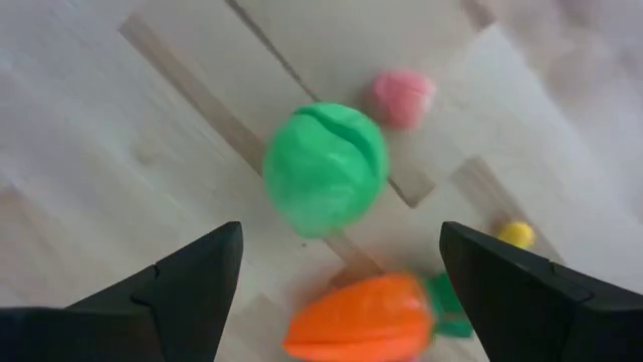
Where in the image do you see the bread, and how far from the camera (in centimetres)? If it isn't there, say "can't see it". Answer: can't see it
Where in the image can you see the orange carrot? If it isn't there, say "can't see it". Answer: <363, 321>
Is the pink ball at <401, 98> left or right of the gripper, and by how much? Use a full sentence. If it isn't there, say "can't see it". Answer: With respect to the gripper tips, the lateral displacement of the pink ball at <401, 98> is 2.2 cm right.
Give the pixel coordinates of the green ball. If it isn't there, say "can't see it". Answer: <326, 167>
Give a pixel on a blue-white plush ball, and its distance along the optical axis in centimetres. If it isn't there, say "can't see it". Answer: can't see it
